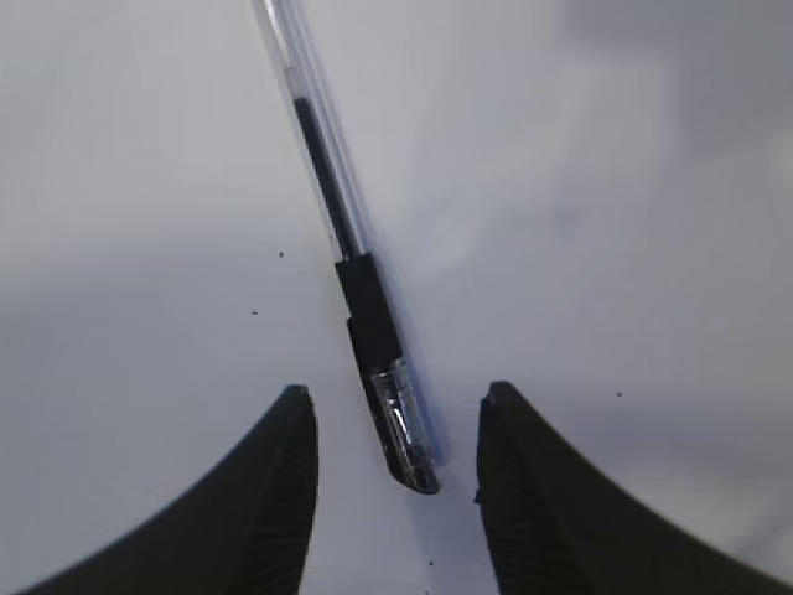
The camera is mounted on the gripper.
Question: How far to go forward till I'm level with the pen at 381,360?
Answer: Something like 4 centimetres.

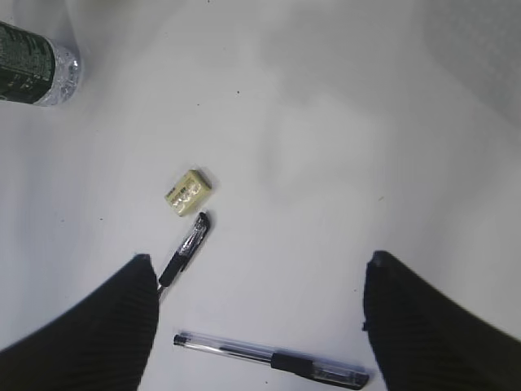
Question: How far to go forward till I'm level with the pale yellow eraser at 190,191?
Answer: Something like 18 centimetres.

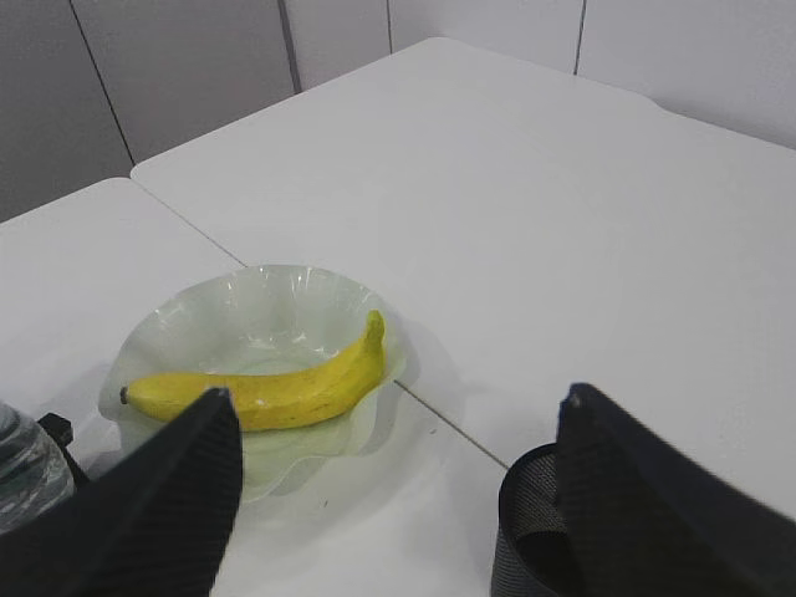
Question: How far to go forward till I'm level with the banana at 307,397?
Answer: Something like 27 centimetres.

